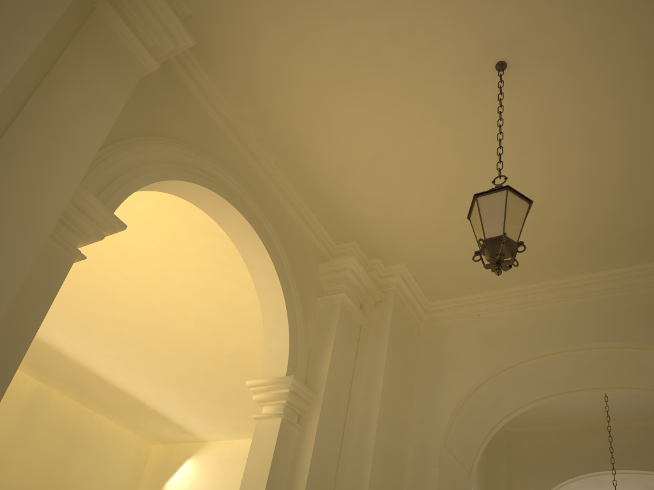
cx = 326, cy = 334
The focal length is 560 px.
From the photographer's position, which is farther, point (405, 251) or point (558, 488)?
point (558, 488)

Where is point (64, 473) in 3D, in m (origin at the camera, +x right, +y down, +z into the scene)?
(-6.95, 3.70, 14.80)

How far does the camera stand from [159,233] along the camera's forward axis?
8.50 metres

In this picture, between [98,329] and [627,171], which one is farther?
[98,329]

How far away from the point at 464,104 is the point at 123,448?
46.9 feet

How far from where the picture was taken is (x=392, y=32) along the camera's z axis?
17.1 ft

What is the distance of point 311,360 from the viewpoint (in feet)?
23.0

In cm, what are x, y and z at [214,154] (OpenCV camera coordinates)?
(-122, -194, 605)

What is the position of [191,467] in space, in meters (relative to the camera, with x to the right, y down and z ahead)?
(-3.91, 3.84, 16.09)

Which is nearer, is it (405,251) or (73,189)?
(73,189)

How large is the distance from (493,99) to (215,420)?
1127 cm

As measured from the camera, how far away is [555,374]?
792 cm

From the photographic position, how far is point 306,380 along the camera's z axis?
22.6 feet

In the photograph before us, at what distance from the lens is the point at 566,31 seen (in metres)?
4.95

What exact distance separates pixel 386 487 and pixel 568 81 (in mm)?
4857

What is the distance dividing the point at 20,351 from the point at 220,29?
3.68 meters

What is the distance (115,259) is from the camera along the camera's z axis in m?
9.30

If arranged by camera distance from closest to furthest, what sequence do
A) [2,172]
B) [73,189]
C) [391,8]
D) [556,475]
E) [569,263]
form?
[2,172], [73,189], [391,8], [569,263], [556,475]

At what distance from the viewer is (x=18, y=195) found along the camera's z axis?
3689 millimetres

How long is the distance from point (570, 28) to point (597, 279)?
352 cm

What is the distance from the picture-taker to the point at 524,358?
7.60 meters

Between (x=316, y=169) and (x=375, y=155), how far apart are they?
762 millimetres

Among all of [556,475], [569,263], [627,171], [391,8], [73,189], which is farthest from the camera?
[556,475]
